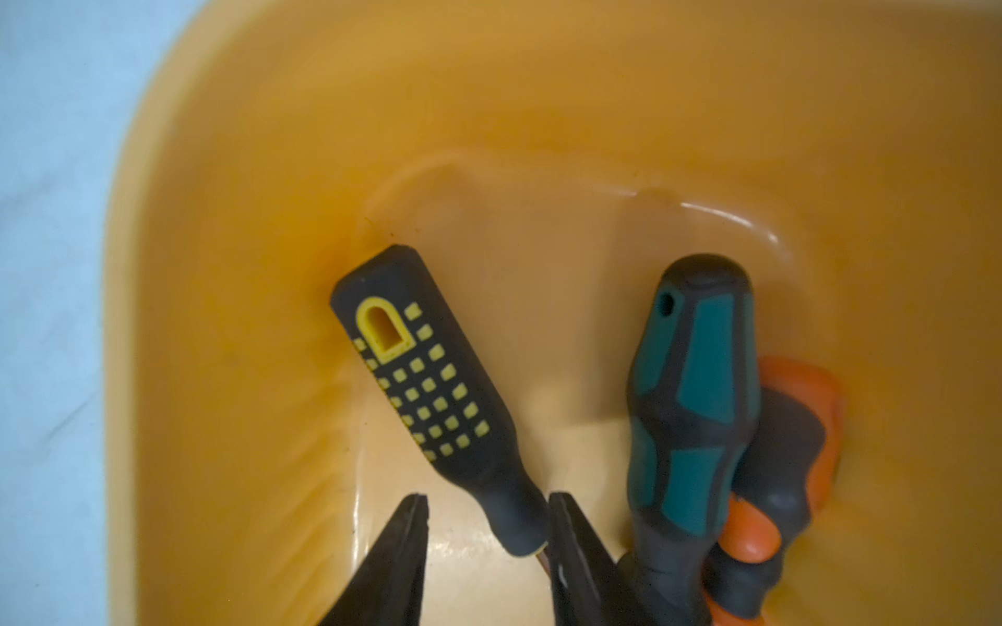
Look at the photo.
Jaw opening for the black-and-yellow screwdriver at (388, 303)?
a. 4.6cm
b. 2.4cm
b

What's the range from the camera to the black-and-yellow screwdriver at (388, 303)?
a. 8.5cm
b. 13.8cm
a

